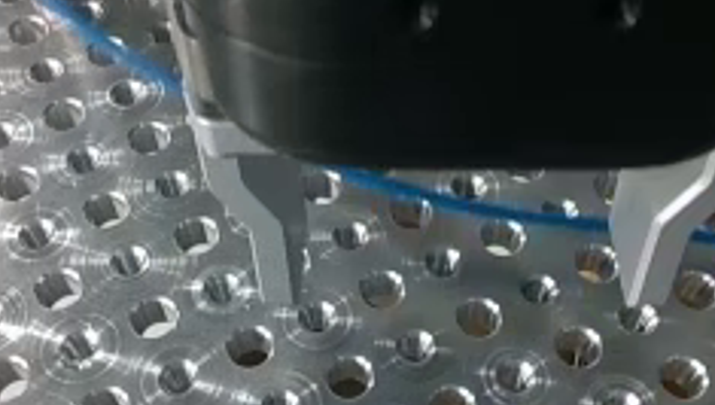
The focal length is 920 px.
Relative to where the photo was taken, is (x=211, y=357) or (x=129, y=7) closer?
(x=211, y=357)

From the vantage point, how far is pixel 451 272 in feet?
0.616

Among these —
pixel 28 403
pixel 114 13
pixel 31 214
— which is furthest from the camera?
pixel 114 13

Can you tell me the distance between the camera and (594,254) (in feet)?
0.625

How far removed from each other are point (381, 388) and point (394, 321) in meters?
0.014

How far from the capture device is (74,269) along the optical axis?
0.188 metres

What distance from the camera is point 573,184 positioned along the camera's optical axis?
0.199 metres

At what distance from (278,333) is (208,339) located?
0.013m

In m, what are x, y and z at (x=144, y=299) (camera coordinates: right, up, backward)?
(-0.042, -0.019, -0.184)

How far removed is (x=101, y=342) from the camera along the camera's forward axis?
0.179 metres

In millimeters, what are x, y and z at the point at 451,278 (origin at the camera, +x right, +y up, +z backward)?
(19, -15, -186)

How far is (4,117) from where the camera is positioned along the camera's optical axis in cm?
21.1

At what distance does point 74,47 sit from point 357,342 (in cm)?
10.2

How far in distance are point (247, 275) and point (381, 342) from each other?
31 millimetres

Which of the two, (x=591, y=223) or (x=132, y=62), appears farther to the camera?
(x=132, y=62)

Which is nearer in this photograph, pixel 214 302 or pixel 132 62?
pixel 214 302

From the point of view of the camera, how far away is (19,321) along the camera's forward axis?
18.2 cm

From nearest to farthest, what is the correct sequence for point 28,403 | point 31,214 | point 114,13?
point 28,403, point 31,214, point 114,13

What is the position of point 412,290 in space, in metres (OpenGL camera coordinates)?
(0.011, -0.018, -0.185)

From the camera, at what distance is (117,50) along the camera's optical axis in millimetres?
214

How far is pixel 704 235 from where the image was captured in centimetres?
18.8

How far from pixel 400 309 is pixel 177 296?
4.4 centimetres

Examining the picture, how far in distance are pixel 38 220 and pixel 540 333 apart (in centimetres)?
10.6
